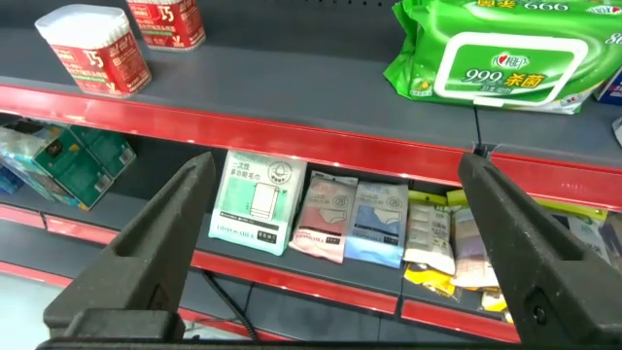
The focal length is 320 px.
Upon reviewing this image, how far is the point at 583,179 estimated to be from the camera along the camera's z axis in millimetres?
304

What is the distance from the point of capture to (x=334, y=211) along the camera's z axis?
72.9 centimetres

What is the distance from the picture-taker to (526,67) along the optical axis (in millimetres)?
305

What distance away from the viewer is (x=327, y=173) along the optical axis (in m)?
0.811

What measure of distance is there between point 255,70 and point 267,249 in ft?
1.322

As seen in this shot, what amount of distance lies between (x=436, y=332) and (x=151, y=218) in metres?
1.051

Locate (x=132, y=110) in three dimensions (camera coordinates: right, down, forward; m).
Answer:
(-0.211, -0.080, 0.399)

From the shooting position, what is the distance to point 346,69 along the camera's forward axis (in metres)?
0.420

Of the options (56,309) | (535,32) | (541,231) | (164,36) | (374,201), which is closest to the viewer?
(56,309)

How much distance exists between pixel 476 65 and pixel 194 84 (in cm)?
31.8

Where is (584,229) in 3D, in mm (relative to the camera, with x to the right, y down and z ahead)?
(527, 101, 607)

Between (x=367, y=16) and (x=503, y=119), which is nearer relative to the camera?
(x=503, y=119)

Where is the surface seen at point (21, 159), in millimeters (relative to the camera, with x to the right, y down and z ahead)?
(-589, -34, 684)

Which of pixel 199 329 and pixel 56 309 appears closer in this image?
pixel 56 309

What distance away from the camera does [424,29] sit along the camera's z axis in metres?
0.301

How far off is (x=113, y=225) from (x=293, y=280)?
0.450 meters

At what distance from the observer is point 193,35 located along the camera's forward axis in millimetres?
460

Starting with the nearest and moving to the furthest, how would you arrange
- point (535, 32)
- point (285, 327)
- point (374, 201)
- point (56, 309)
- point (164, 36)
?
point (56, 309), point (535, 32), point (164, 36), point (374, 201), point (285, 327)

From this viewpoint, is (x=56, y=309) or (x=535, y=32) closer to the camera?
(x=56, y=309)

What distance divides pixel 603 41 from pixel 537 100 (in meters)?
0.068

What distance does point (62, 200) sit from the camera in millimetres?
812

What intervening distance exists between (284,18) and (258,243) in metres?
0.444

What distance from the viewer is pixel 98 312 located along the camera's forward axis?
0.064m
